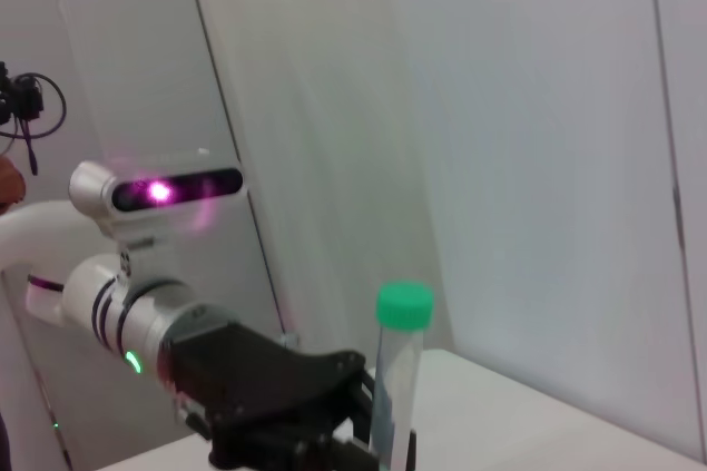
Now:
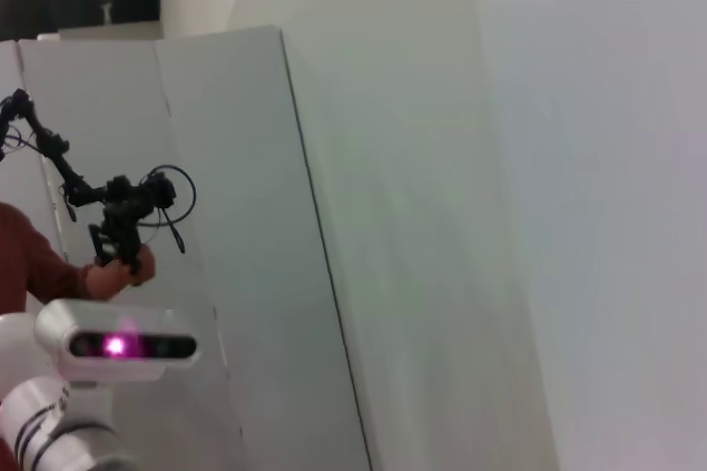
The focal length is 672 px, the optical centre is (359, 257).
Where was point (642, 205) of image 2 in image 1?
[514, 69]
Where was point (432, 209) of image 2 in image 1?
[337, 94]
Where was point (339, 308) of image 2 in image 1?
[251, 200]
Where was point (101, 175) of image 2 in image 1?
out of view
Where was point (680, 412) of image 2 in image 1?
[542, 251]
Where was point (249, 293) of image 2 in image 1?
hidden
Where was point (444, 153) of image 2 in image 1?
[347, 35]
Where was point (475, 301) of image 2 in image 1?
[380, 181]
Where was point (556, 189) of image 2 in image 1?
[443, 60]
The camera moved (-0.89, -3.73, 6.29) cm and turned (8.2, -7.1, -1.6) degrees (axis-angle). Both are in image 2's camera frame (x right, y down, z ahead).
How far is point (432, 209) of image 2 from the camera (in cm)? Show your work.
In image 1: (337, 94)
Lens distortion: small
Corrected for the turn = (337, 94) rotated by (-8.2, 7.1, 1.6) degrees = (423, 193)
Shift in y = 193 − 209 = -16 px
Pixels from centre = 193 − 257 = -64 px
Depth = (focal length × move down − pixels from centre × move ahead) ÷ shift = (672 × (-3.73) − (-64) × 6.29) ÷ (-16) = (-2506.56 − (-402.56)) ÷ (-16) = -2104 ÷ (-16) = 131.5 cm
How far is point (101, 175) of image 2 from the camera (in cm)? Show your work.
In image 1: out of view, so can't triangulate
Depth ≈ 180.4 cm
